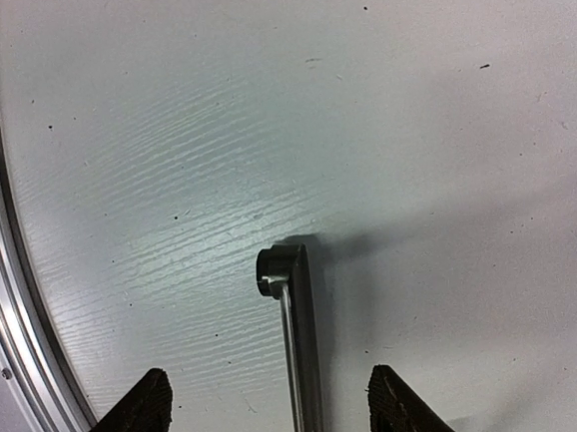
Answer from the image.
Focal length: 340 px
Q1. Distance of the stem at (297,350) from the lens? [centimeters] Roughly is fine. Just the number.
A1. 17

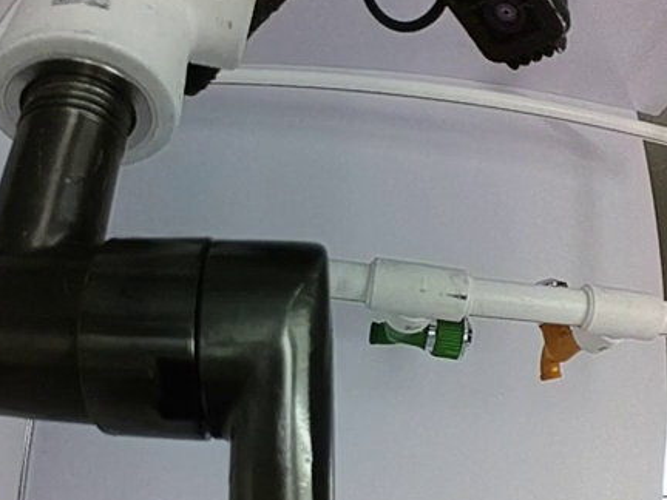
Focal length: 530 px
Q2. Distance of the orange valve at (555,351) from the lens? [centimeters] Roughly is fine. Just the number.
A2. 42

